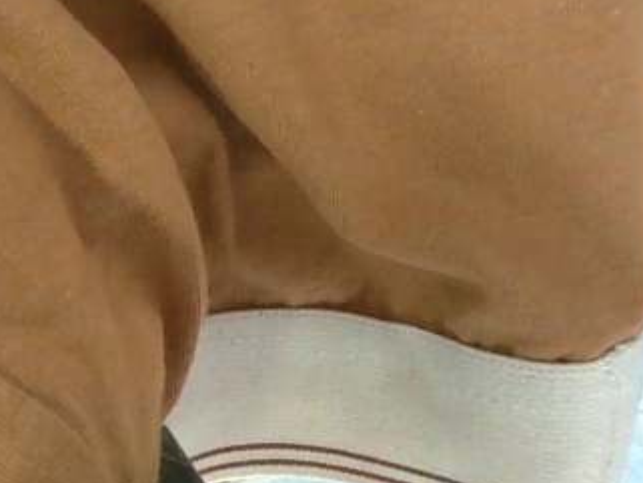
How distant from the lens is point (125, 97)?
0.350 ft

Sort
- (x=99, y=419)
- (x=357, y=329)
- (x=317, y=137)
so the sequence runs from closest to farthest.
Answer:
(x=99, y=419), (x=317, y=137), (x=357, y=329)

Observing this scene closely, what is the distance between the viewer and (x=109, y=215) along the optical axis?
0.102 metres

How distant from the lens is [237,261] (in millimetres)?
149

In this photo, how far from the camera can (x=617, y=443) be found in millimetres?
154

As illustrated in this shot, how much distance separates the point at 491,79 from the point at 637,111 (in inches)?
0.77

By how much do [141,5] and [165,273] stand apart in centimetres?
4.0

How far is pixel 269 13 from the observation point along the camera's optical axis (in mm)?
124

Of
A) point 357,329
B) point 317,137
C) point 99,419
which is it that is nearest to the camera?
point 99,419

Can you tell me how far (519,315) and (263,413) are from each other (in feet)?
0.176

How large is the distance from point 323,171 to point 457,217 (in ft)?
0.066

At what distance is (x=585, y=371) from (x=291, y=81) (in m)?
0.066

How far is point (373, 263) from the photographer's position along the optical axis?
0.488ft

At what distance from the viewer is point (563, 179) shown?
128 millimetres

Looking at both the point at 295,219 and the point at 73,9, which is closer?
the point at 73,9

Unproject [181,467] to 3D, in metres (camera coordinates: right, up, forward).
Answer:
(-0.018, -0.030, 0.113)

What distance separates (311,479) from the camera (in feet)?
0.628

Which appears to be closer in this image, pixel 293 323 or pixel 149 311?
pixel 149 311

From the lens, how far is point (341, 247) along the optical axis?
0.148 meters

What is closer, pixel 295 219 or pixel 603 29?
pixel 603 29

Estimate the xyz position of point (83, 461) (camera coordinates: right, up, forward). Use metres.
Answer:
(-0.023, -0.022, 0.082)

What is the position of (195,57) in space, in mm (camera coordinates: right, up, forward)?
(-18, 26, 127)

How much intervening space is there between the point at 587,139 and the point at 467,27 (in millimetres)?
22
